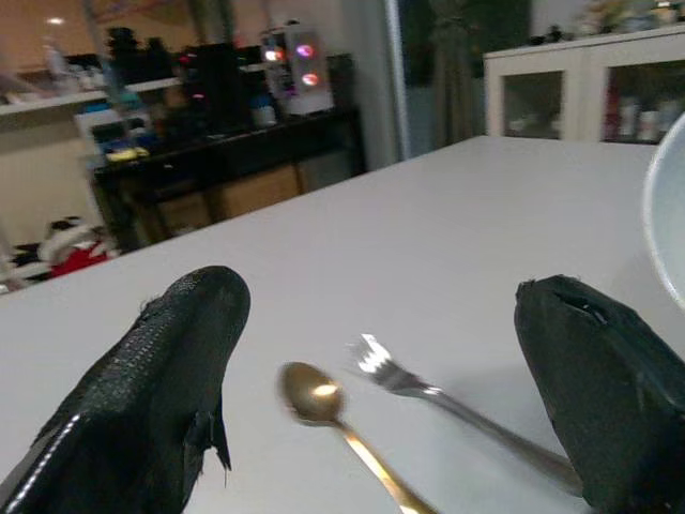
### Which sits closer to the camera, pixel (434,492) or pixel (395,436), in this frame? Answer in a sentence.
For pixel (434,492) versus pixel (395,436), closer to the camera is pixel (434,492).

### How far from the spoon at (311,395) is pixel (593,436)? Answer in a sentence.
The estimated distance from the spoon at (311,395) to pixel (593,436) is 23.7 centimetres.

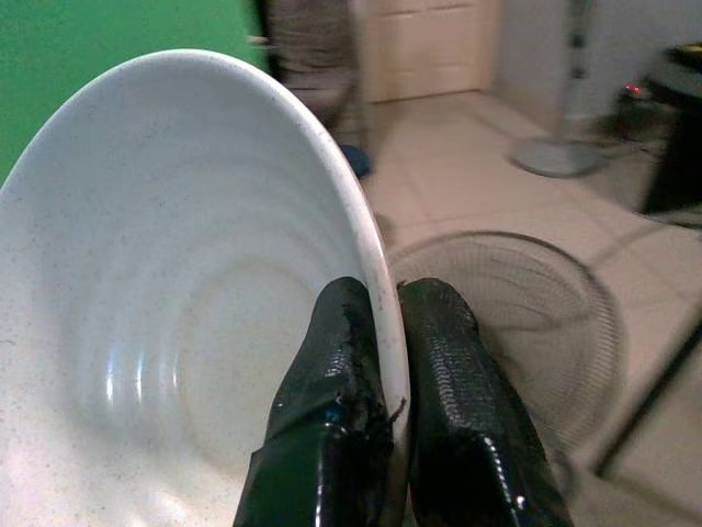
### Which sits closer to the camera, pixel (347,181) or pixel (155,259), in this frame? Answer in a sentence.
For pixel (347,181) versus pixel (155,259), closer to the camera is pixel (347,181).

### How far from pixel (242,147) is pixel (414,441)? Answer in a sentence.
The estimated distance from pixel (242,147) to pixel (414,441) is 8.0 centimetres.

